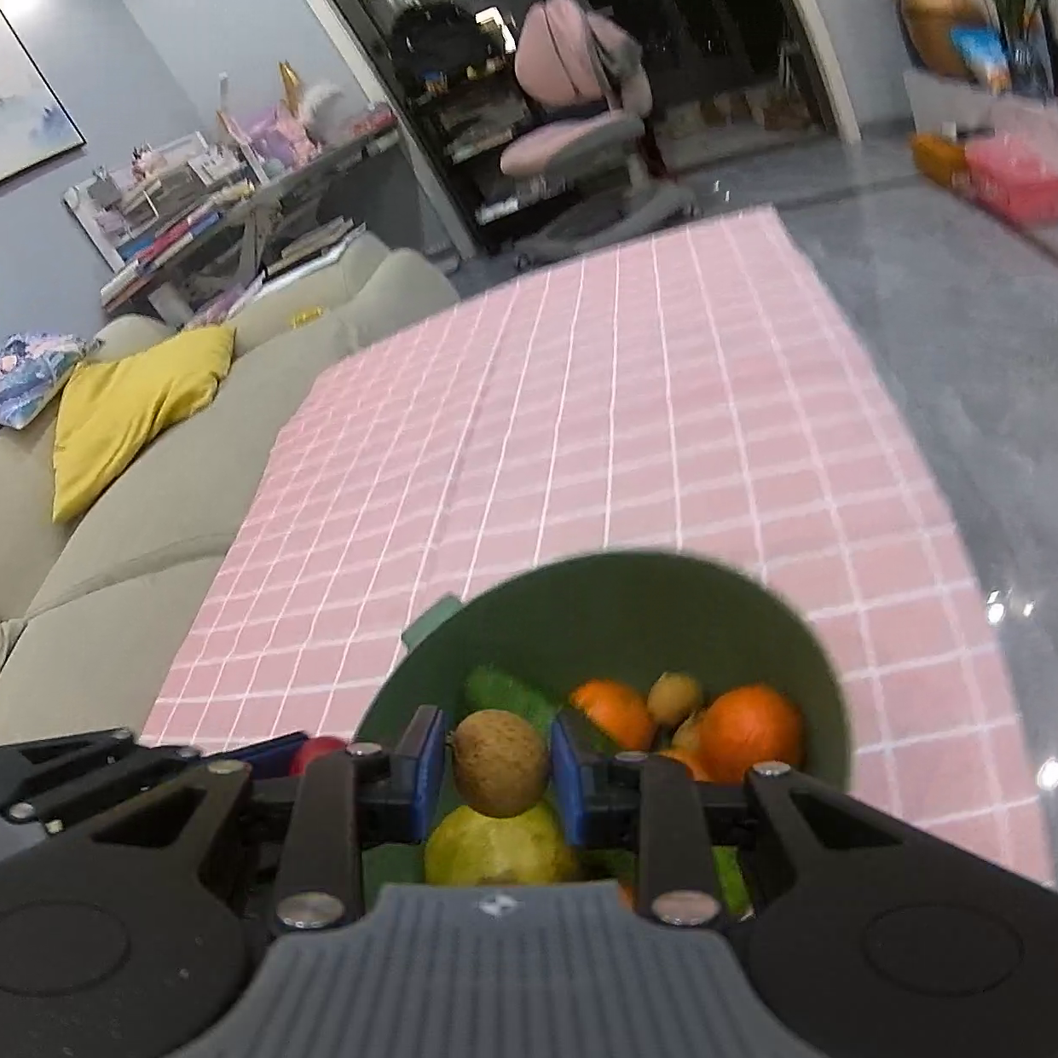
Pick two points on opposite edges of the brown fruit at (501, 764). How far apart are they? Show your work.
True size ~ 2.3 cm
Edges: (497, 709), (505, 817)
Size in the image = sqrt((505 - 497)**2 + (817 - 709)**2) = 108 px
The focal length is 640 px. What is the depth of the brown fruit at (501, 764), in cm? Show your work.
Depth = focal length * true size / size in the image = 640 * 2.3 / 108 = 13.6 cm
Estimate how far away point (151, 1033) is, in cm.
3.5
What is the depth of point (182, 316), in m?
1.587
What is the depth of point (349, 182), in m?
2.218
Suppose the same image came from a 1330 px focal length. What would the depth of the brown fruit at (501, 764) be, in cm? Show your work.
Depth = focal length * true size / size in the image = 1330 * 2.3 / 108 = 28.3 cm
